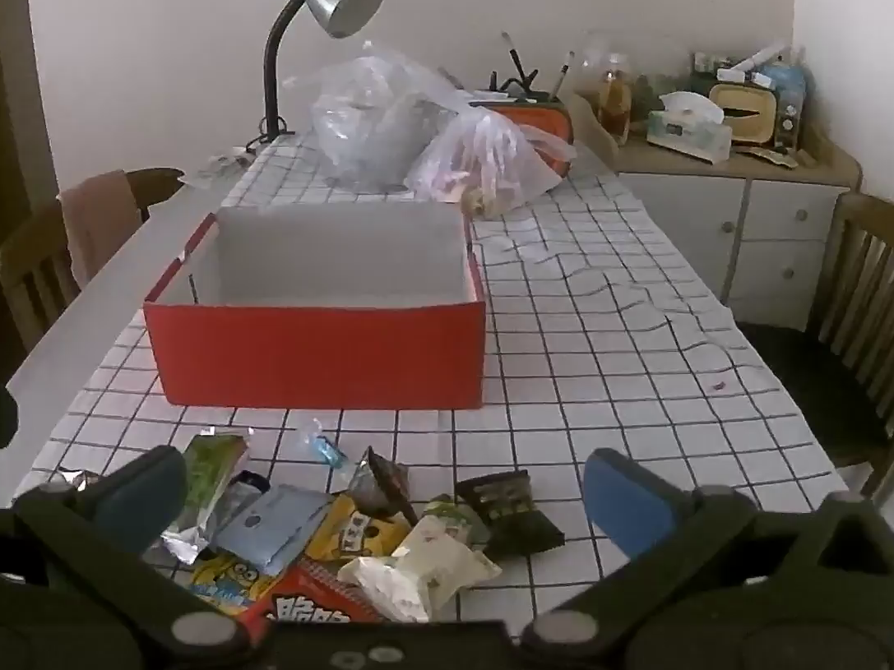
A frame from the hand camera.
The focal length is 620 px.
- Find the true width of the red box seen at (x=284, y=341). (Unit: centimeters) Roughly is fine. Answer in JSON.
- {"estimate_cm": 27}
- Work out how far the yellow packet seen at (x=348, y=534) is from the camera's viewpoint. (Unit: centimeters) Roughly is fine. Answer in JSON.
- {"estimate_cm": 38}
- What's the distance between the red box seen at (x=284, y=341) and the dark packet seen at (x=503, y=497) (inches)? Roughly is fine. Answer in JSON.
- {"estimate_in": 8}
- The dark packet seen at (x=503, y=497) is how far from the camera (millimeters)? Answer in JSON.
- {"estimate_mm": 396}
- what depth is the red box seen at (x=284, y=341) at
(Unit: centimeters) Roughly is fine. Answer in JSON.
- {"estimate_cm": 49}
